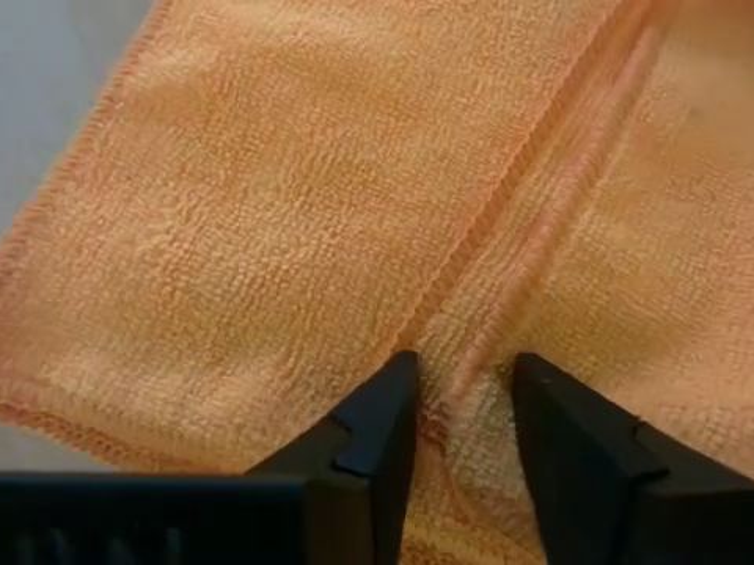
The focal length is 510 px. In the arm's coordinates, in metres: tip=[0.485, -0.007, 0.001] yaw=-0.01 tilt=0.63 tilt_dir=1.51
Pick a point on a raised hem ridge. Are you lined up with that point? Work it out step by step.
Raised hem ridge: pixel (468, 353)
Where the gripper would land if it went straight down: (466, 376)
Gap right in the image ~ 0.001 m
Gap up in the image ~ 0.004 m
Image right, in the arm's axes = (cos(yaw), sin(yaw)) = (cos(-0.01), sin(-0.01)) = (1.000, -0.010)
Image up, in the arm's axes = (-sin(yaw), cos(yaw)) = (0.010, 1.000)
Move = gap right * image right + gap up * image up = 0.001 * (1.000, -0.010) + 0.004 * (0.010, 1.000) = (0.001, 0.004) m
Target = tip + move = (0.485, -0.007) + (0.001, 0.004) = (0.486, -0.003) m
Distance to move = sqrt(0.001**2 + 0.004**2) = 0.004 m
Lined up (within 0.02 m)? 0.004 < 0.02, so yes
